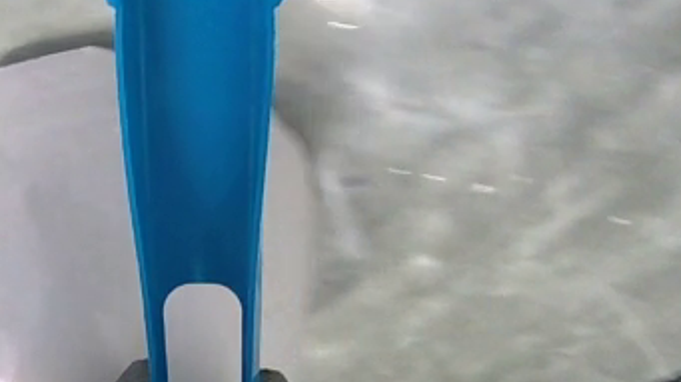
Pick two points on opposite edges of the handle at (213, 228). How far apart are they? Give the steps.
Real span ~ 1.7 cm
Opposite edges: (134, 228), (260, 228)
Apparent span = 260 - 134 = 126 px
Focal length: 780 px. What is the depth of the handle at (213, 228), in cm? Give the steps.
Distance = focal length * real span / apparent span = 780 * 1.7 / 126 = 10.5 cm
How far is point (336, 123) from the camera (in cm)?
22.8
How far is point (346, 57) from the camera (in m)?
0.213
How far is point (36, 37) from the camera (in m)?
0.220
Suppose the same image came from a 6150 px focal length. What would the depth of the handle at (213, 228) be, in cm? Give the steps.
Distance = focal length * real span / apparent span = 6150 * 1.7 / 126 = 83.0 cm
